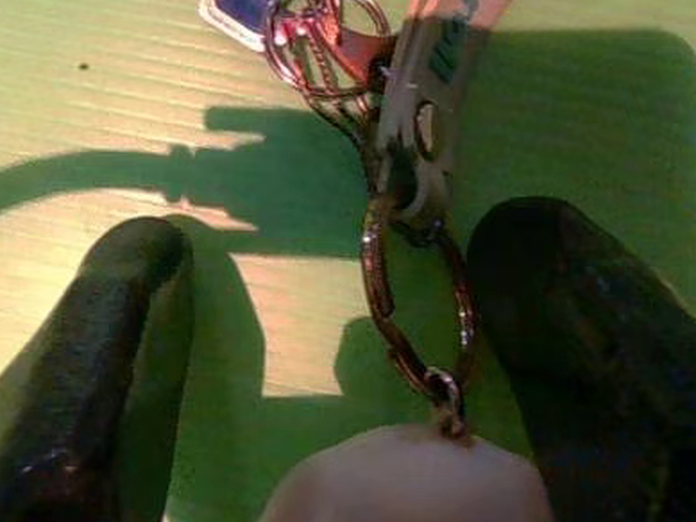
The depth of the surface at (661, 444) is sixty-seven millimetres.
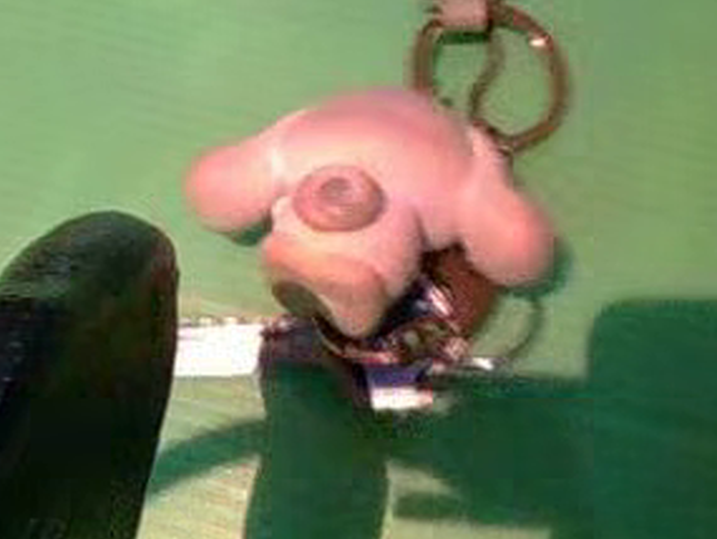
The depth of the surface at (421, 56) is one hundred fifty-four millimetres.
